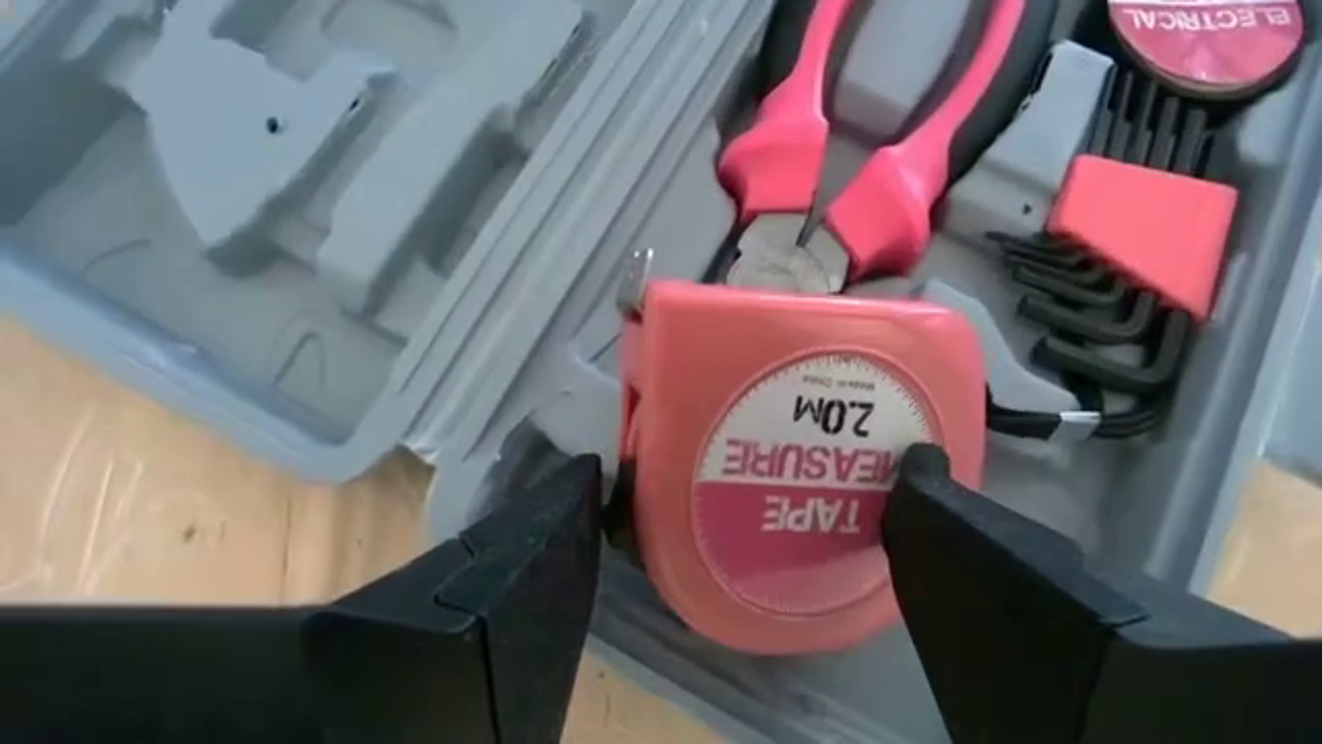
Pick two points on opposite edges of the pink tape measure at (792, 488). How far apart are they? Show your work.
Actual span ~ 5.3 cm
Endpoints: (776, 653), (812, 297)
Span in pixels = sqrt((812 - 776)**2 + (653 - 297)**2) = 358 px
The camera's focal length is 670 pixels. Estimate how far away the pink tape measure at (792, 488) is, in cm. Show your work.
Distance from the camera = focal length * actual span / span in pixels = 670 * 5.3 / 358 = 9.9 cm
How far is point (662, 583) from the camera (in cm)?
9.8
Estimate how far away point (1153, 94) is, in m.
0.134
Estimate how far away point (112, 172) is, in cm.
14.8
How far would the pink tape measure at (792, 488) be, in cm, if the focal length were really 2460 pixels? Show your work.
Distance from the camera = focal length * actual span / span in pixels = 2460 * 5.3 / 358 = 36.4 cm
